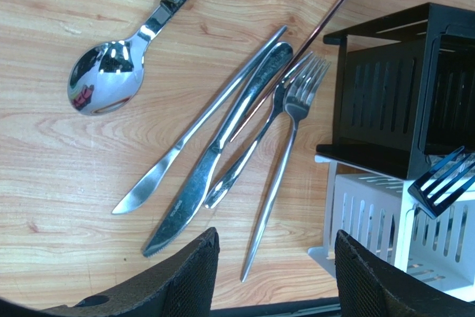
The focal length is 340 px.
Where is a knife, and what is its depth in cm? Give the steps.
Position in the image: (189, 201)
Edges: (158, 251), (286, 43)
Apparent size = sqrt((286 - 158)^2 + (251 - 43)^2) = 244 px
Physical size ≈ 21.7 cm
Depth = focal length * physical size / apparent size = 340 * 21.7 / 244 = 30.2 cm
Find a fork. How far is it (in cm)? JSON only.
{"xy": [434, 204], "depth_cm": 20.0}
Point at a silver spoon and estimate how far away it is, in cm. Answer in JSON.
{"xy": [107, 73], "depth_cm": 23.2}
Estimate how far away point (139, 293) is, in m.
0.08
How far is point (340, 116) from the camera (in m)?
0.33
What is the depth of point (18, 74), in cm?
24.0
